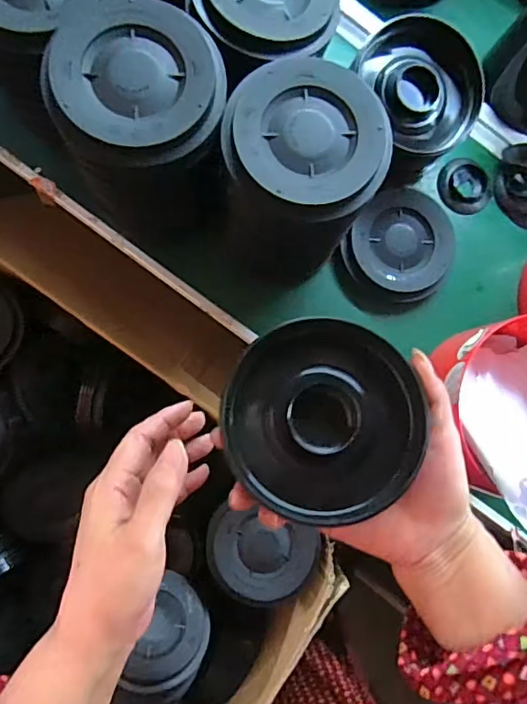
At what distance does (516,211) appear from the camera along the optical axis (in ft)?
1.92

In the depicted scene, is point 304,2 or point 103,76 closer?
point 103,76

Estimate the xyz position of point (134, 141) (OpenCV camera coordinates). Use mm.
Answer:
(-86, -140, 348)

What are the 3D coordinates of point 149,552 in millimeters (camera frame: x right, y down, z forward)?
(-63, 110, 287)

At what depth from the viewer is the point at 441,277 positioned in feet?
1.78

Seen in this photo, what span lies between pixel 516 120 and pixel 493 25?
0.12 m

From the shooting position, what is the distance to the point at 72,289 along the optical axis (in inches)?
22.50

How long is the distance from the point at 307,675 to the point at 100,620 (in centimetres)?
52.6

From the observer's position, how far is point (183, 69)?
1.181ft

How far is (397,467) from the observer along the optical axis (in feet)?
1.07

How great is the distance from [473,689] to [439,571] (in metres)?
0.07

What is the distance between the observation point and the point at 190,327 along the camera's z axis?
1.936 ft

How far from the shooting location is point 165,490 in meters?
0.30

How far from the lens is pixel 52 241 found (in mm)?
570

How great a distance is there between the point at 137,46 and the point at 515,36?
42.0cm

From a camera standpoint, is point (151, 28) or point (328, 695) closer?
point (151, 28)

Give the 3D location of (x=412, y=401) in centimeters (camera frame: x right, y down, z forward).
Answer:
(9.2, 3.0, 32.4)

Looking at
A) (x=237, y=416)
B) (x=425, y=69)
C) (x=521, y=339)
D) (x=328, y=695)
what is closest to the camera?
(x=237, y=416)

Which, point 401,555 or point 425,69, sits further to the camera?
point 425,69

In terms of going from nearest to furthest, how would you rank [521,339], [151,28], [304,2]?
[151,28] → [304,2] → [521,339]

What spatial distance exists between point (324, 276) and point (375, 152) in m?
0.19

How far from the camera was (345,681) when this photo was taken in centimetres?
66.1

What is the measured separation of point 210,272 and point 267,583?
333mm
